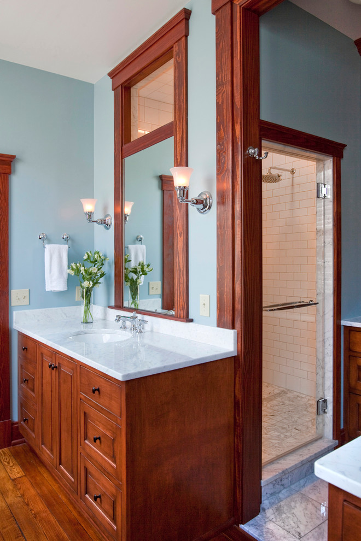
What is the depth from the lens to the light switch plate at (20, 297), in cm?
296.9
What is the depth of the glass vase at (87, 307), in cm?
295.5
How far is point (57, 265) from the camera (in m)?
3.029
